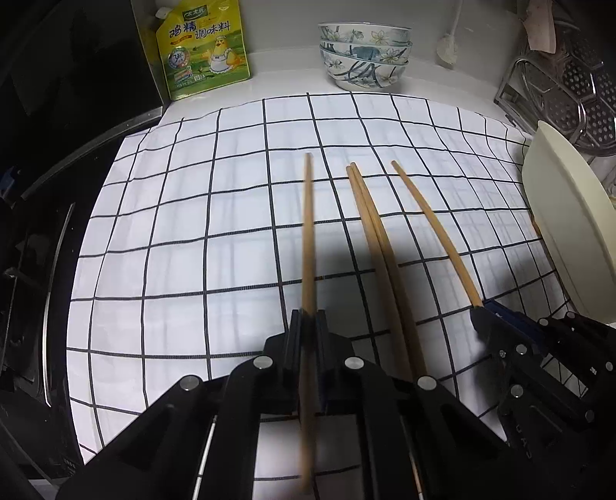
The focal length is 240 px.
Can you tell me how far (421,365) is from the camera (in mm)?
117

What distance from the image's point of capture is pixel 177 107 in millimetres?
246

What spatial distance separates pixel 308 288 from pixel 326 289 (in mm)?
11

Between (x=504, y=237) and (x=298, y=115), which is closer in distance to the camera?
(x=504, y=237)

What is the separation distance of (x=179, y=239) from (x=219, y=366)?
9.2 cm

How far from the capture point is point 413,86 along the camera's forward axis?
0.288m

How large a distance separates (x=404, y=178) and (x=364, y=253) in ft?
0.278

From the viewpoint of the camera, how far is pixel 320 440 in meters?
0.100

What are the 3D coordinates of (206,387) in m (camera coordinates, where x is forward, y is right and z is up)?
(0.067, -0.035, -0.044)

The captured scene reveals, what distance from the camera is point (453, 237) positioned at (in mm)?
156

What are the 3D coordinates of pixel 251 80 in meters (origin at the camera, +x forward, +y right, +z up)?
(0.272, -0.083, 0.264)

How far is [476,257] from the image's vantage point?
0.149 meters

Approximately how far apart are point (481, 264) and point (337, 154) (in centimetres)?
15.0

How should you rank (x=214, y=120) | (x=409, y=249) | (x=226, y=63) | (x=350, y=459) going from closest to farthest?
(x=350, y=459)
(x=409, y=249)
(x=214, y=120)
(x=226, y=63)

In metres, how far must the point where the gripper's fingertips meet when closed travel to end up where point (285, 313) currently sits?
0.013

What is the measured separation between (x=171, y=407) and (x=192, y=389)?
0.033 ft

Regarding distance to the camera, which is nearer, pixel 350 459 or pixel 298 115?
pixel 350 459

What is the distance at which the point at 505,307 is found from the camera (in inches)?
4.35

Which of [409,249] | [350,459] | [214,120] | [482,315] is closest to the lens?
[350,459]

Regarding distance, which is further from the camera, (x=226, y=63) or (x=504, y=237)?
(x=226, y=63)

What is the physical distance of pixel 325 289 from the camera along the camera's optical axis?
0.453 feet

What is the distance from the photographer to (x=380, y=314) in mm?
131

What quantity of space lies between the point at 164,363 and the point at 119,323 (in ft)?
0.151

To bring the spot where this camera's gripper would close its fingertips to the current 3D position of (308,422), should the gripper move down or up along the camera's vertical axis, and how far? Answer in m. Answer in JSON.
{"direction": "down", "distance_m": 0.054}

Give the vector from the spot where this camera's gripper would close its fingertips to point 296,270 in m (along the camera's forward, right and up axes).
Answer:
(0.013, -0.006, 0.027)

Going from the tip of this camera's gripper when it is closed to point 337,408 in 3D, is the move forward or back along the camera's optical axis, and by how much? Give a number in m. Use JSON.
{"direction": "back", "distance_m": 0.064}

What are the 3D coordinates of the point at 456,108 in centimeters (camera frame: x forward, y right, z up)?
(20.8, 18.8, 18.9)
